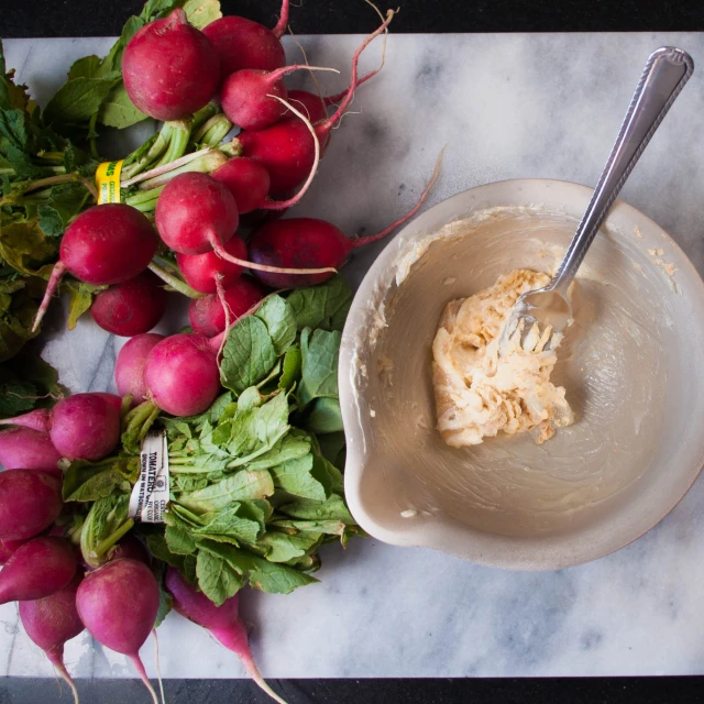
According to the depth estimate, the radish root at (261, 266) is 49.1 centimeters from the camera.
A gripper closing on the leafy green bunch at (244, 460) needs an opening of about 11.5 centimeters.
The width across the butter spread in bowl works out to 7.4 centimeters.
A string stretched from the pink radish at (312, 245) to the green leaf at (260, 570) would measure 16.9 centimeters.
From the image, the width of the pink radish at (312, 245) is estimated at 3.3 centimeters.
